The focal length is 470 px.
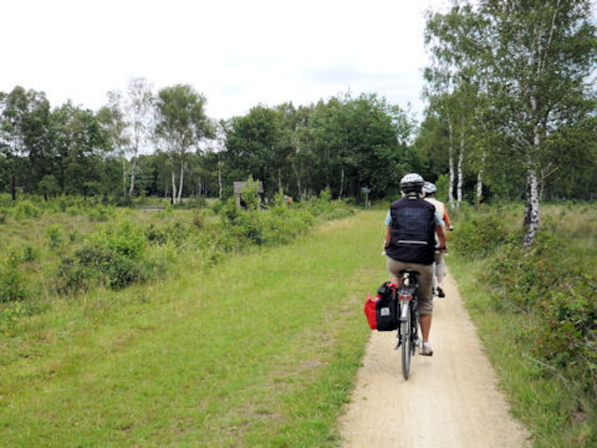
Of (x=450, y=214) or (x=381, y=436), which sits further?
(x=450, y=214)

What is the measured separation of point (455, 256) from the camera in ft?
47.1

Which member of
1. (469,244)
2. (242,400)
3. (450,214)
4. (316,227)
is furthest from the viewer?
(450,214)

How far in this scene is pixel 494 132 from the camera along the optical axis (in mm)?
14453

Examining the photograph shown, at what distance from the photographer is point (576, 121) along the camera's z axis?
14180 millimetres

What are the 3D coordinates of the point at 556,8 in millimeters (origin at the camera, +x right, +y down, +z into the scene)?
(7873, -6594, 14227)

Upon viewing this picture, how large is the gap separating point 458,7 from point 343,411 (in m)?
22.6

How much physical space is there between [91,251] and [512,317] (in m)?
9.61

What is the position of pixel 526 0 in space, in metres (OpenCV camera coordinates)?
(7.12, -6.97, 14.57)

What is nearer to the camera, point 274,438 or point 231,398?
point 274,438

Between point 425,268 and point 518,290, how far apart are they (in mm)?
3376

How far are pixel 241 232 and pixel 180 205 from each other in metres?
37.8

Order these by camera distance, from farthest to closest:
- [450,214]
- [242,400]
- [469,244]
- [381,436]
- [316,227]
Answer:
[450,214], [316,227], [469,244], [242,400], [381,436]

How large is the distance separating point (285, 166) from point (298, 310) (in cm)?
5423

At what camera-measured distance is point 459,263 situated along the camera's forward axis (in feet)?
44.0

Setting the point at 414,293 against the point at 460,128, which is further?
the point at 460,128

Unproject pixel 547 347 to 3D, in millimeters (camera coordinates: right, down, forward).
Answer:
(2581, 1284, 4832)

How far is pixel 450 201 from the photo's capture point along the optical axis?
31656 mm

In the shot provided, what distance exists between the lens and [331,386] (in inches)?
198

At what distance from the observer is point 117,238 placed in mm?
12297

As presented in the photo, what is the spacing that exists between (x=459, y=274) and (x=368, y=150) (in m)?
43.1

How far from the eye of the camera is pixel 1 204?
3481 cm

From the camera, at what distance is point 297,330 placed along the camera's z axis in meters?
7.38
